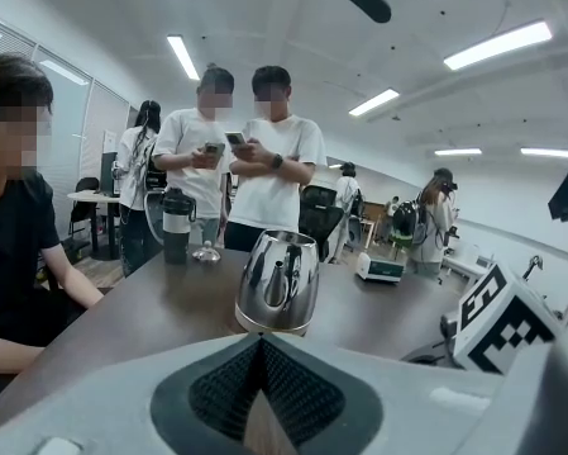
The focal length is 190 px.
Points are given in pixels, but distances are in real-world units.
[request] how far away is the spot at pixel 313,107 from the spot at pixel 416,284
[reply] roughly 4.76m
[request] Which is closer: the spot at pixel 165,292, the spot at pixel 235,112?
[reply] the spot at pixel 165,292
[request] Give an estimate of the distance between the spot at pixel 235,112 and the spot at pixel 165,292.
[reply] roughly 4.73m
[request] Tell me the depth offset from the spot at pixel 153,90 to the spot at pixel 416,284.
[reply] roughly -2.47m
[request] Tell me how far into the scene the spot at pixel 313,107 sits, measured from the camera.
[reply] roughly 4.30m
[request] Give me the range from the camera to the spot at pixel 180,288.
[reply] roughly 0.39m
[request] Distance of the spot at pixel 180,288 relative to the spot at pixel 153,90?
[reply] roughly 5.05m
